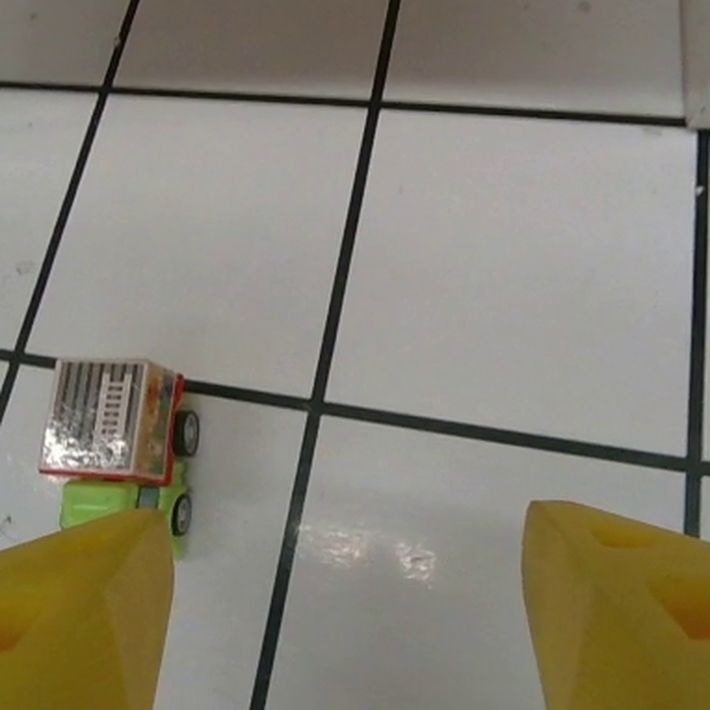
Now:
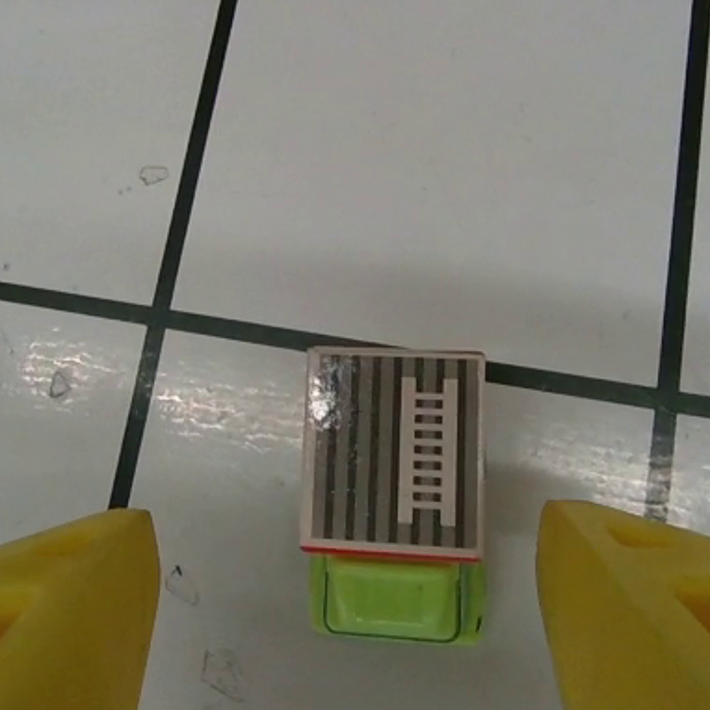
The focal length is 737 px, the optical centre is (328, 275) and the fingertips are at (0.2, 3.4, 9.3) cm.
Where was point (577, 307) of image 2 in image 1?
[267, 347]
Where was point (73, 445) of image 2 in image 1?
out of view
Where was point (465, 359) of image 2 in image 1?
[137, 364]
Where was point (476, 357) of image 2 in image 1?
[143, 363]
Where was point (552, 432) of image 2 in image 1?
[245, 429]
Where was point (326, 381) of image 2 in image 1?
[63, 376]
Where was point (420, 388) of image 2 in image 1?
[111, 380]
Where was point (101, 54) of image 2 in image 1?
[3, 191]
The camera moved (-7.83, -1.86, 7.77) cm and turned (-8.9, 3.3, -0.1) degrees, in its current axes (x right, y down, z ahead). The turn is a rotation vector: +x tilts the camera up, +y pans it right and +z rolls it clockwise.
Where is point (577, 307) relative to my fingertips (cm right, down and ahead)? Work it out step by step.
Same point in image 1: (267, 347)
Lens distortion: small
Without the rotation = (267, 347) rotated by (8.9, -3.3, 0.1) degrees = (224, 232)
Disparity in x = 224 - 577 = -353 px
Pixels from centre = 224 - 328 = -104 px
Depth = (focal length * move right - pixels from centre * move ahead) / disparity = (737 * (-7.83) - (-104) * 7.77) / (-353) = (-5770.71 - (-808.08)) / (-353) = -4962.63 / (-353) = 14.1 cm
Right of the camera = (x - centre x) * depth / focal length = (577 - 328) * 14.1 / 737 = 4.8 cm
Down from the camera = (y - centre y) * depth / focal length = (307 - 275) * 14.1 / 737 = 0.6 cm
From the fingertips = (right, down, depth) - fingertips = (4.8, 0.6, 14.1) - (0.2, 3.4, 9.3) = (4.6, -2.8, 4.8) cm
Would the fingertips close on that exact spot? no
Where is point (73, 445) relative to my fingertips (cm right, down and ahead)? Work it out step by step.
Same point in image 1: out of view, so can't triangulate
Depth ~ 14.9 cm
Right of the camera = (x - centre x) * depth / focal length = (73 - 328) * 14.9 / 737 = -5.2 cm
Down from the camera = (y - centre y) * depth / focal length = (445 - 275) * 14.9 / 737 = 3.4 cm
From the fingertips = (right, down, depth) - fingertips = (-5.2, 3.4, 14.9) - (0.2, 3.4, 9.3) = (-5.4, 0.0, 5.6) cm
Would the fingertips close on that exact spot? no
